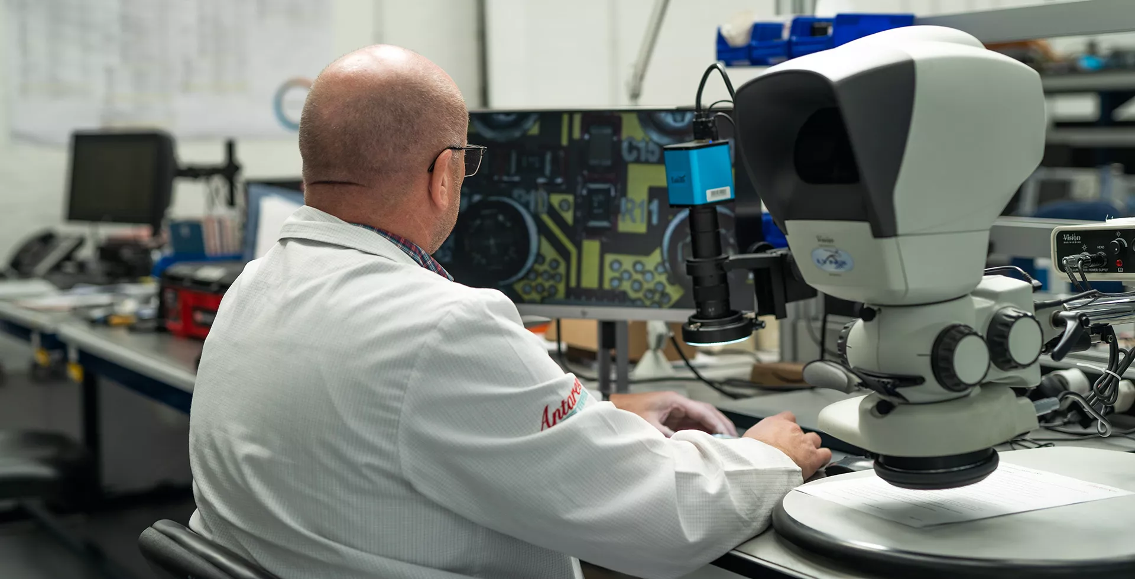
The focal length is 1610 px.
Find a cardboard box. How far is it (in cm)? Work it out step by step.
Location: (634, 337)
Endpoints: (547, 332), (696, 349)
Size in the image = √((696 − 547)² + (349 − 332)²) = 150 px
Real size ≈ 28.9 cm
Distance from the camera = focal length × real size / size in the image = 1610 × 28.9 / 150 = 310.2 cm
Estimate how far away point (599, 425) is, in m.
2.021
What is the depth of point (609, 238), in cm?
279.0
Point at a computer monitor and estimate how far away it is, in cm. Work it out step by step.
Location: (586, 216)
Endpoints: (461, 196), (761, 239)
Size in the image = √((761 − 461)² + (239 − 196)²) = 303 px
Real size ≈ 52.8 cm
Distance from the camera = focal length × real size / size in the image = 1610 × 52.8 / 303 = 280.6 cm
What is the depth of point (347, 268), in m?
2.071
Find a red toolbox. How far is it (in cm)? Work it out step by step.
Location: (195, 294)
Endpoints: (167, 329), (221, 261)
Size in the image = √((221 − 167)² + (329 − 261)²) = 87 px
Real size ≈ 20.0 cm
Distance from the camera = focal length × real size / size in the image = 1610 × 20.0 / 87 = 370.1 cm
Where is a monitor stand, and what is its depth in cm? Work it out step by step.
Location: (622, 358)
Endpoints: (609, 397), (613, 322)
Size in the image = √((613 − 609)² + (397 − 322)²) = 75 px
Real size ≈ 13.5 cm
Distance from the camera = focal length × real size / size in the image = 1610 × 13.5 / 75 = 289.8 cm
